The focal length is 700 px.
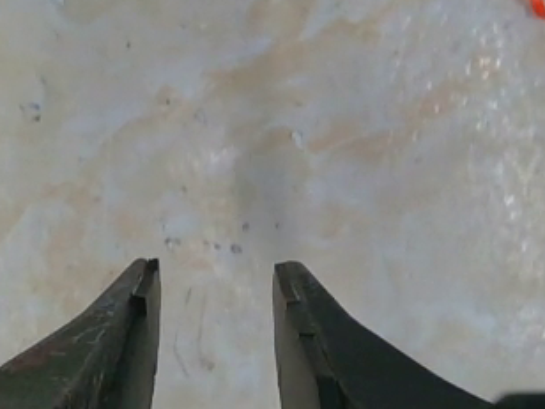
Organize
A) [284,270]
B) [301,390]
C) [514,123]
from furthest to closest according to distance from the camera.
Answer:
1. [514,123]
2. [284,270]
3. [301,390]

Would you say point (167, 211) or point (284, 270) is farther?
point (167, 211)

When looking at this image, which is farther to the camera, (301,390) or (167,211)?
(167,211)

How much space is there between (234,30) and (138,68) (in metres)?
0.031

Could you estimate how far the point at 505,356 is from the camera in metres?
0.218

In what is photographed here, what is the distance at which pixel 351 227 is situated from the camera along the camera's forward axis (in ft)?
0.699

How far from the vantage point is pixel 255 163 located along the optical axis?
21.1cm

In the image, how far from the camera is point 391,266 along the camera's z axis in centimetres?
21.5

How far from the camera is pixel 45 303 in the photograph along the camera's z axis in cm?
22.7

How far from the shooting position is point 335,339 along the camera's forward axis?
98 mm

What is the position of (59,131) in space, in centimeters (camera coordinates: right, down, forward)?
(-6.7, -2.3, 21.4)

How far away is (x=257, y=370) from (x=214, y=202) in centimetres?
5.7

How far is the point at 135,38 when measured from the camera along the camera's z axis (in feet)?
0.674

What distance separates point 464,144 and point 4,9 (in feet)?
0.475

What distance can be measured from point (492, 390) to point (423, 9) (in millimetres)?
118

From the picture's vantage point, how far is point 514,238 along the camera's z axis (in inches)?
8.25

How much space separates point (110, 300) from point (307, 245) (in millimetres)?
107

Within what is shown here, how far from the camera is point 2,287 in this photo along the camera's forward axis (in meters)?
0.227

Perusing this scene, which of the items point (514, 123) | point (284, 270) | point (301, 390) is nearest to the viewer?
point (301, 390)

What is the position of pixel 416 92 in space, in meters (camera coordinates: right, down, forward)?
(0.042, -0.032, 0.203)

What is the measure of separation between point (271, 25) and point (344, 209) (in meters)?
0.059

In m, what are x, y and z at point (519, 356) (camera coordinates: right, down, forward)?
(0.075, 0.046, 0.218)
